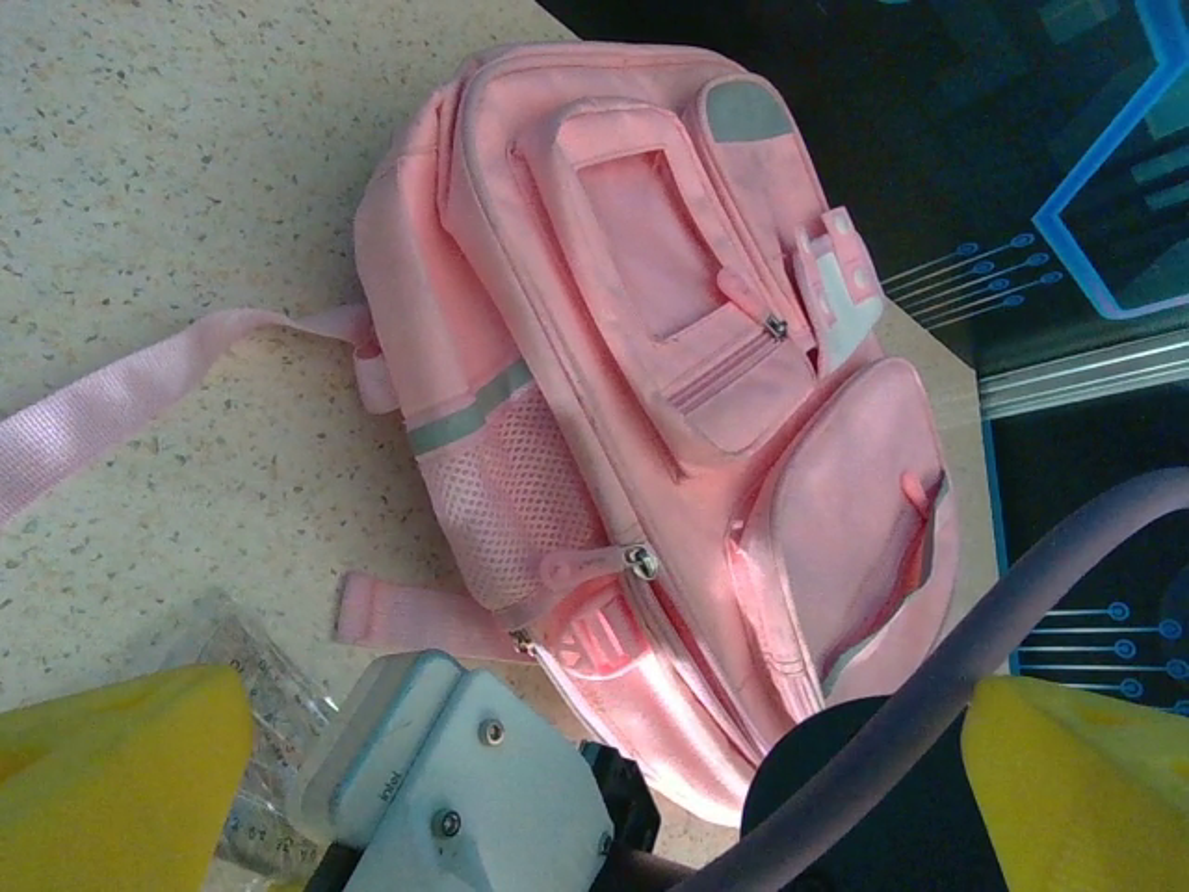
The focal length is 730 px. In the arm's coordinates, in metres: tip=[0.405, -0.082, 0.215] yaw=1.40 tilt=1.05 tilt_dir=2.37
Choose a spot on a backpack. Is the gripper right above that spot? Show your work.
Backpack: pixel (679, 456)
Going straight down, the gripper lands at: (166, 692)
Error right in the image ≈ 0.135 m
Error up in the image ≈ 0.087 m
Image right, in the arm's axes = (cos(yaw), sin(yaw)) = (cos(1.40), sin(1.40)) = (0.170, 0.985)
Image up, in the arm's axes = (-sin(yaw), cos(yaw)) = (-0.985, 0.170)
Move = error right × image right + error up × image up = 0.135 × (0.170, 0.985) + 0.087 × (-0.985, 0.170) = (-0.063, 0.148) m
Goal = tip + move = (0.405, -0.082) + (-0.063, 0.148) = (0.342, 0.066) m
Distance to move = √((-0.063)² + 0.148²) = 0.161 m
Lined up (within 0.02 m)? 0.161 ≥ 0.02, so no
